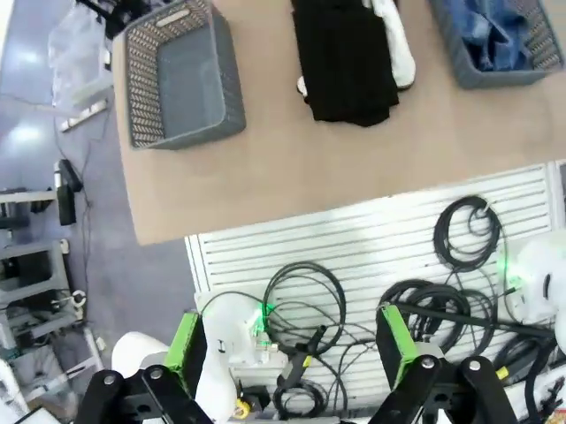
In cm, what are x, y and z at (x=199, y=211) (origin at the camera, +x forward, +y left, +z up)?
(69.8, 18.2, 0.4)

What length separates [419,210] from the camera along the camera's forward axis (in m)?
0.713

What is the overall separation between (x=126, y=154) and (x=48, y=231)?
194.5 centimetres

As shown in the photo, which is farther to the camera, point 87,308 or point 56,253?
point 87,308

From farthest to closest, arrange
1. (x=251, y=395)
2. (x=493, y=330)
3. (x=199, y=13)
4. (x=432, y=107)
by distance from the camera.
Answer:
(x=251, y=395) → (x=493, y=330) → (x=199, y=13) → (x=432, y=107)

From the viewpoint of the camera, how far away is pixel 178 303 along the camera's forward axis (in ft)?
5.767

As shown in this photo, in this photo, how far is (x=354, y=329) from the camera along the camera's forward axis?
776mm

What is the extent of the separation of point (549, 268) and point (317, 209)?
0.552m

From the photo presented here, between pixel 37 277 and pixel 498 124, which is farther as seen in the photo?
pixel 37 277

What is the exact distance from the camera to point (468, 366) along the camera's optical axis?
3.40 inches

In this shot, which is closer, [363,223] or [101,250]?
[363,223]

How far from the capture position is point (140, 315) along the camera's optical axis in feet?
6.019

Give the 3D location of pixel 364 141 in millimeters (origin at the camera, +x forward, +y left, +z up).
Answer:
(597, -163, 139)

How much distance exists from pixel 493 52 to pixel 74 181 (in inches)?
89.34

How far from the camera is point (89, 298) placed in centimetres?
194.3

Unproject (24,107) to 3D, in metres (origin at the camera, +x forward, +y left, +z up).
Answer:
(1.378, 1.524, 0.631)

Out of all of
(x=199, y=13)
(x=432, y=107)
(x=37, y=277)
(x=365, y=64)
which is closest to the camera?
(x=365, y=64)

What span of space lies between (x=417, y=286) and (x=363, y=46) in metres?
0.554

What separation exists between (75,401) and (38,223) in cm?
151.1

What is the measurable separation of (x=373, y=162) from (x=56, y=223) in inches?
92.15

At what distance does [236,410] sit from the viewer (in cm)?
78.3

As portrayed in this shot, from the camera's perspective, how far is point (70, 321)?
1.837 metres

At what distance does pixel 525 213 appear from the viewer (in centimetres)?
64.1
